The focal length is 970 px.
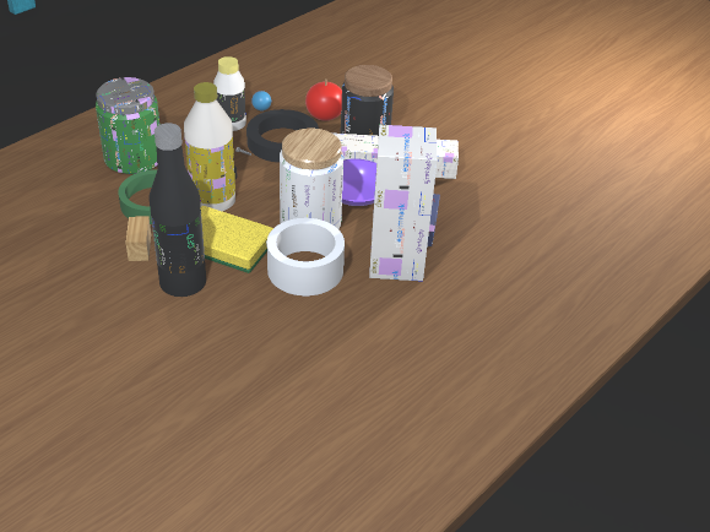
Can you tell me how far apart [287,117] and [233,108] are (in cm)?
8.5

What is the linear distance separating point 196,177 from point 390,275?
0.300 meters

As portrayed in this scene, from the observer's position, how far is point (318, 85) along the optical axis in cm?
152.2

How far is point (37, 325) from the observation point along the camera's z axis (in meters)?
1.185

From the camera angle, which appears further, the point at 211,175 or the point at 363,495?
the point at 211,175

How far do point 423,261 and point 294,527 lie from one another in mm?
406

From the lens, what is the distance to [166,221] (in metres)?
1.152

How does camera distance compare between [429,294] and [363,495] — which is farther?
[429,294]

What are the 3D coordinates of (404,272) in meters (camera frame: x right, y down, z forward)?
(0.064, 0.009, 1.264)

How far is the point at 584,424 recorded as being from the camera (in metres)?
2.035

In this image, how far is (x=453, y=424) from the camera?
3.592 ft

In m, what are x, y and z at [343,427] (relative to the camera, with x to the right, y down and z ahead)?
(-0.012, 0.180, 1.086)

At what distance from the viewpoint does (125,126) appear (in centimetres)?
136.1

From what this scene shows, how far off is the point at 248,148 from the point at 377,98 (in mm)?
212

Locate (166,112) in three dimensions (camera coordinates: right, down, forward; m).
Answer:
(-0.301, -0.245, 1.550)

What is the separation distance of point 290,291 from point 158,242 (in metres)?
0.178

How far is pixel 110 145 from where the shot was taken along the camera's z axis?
1.388 m

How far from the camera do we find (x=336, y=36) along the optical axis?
1.760 meters

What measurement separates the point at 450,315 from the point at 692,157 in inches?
21.47

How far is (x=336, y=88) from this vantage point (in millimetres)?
1521
